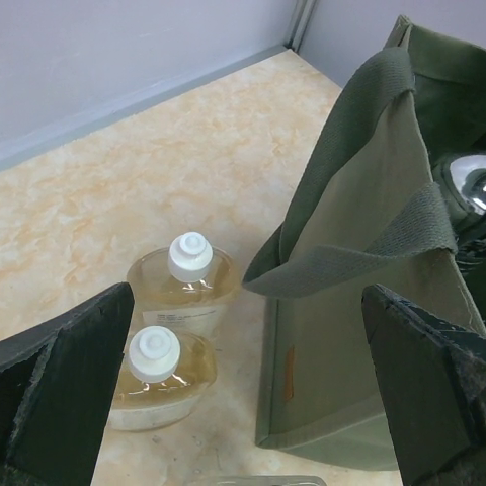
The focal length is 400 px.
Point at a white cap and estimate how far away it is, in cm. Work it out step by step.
Pixel: (155, 349)
Edges: (153, 326), (153, 382)
Size in the image = 382 - 326 = 56 px
Physical size: about 3.4 cm
Distance = focal length * physical size / size in the image = 400 * 3.4 / 56 = 24.3 cm
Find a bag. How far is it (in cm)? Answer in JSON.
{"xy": [367, 222], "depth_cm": 23.6}
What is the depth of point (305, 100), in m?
0.698
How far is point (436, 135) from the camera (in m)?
0.335
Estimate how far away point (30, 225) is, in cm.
45.3
